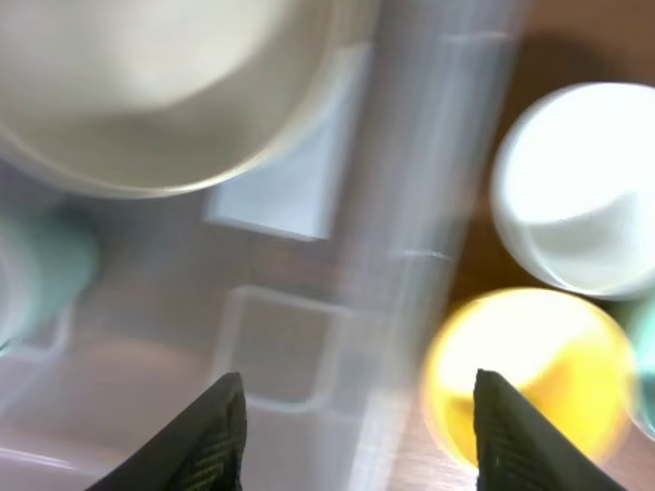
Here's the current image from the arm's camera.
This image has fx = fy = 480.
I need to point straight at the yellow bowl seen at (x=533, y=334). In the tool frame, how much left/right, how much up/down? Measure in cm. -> right 12.2 and down 13.0
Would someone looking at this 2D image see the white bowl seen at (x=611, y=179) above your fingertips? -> yes
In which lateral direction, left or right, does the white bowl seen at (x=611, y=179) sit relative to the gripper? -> right
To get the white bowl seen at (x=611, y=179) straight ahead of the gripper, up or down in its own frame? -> down
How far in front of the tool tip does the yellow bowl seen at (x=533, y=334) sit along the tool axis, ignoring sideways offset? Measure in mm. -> 190
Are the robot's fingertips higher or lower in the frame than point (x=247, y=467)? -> higher
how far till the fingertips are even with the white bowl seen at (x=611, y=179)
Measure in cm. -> 22.7
